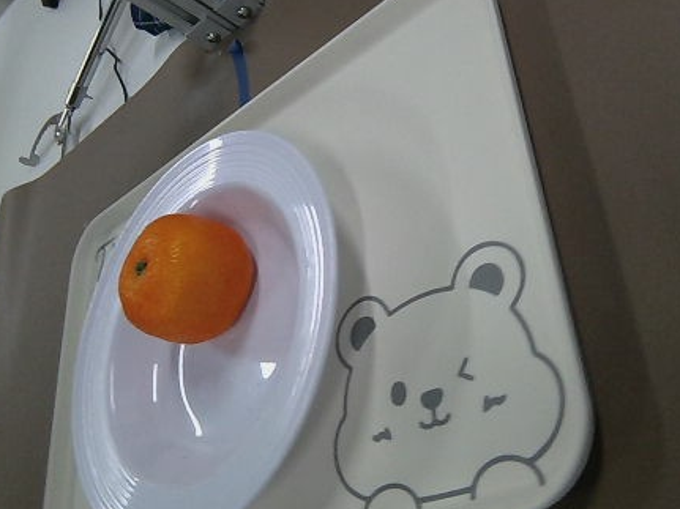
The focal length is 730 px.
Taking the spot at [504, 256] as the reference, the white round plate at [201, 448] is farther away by 10.4 centimeters.
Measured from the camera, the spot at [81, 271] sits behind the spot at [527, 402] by 29.4 centimeters.
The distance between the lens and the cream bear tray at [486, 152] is 32.6 centimeters.
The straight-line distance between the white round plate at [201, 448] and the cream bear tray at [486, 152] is 22.4 centimeters.
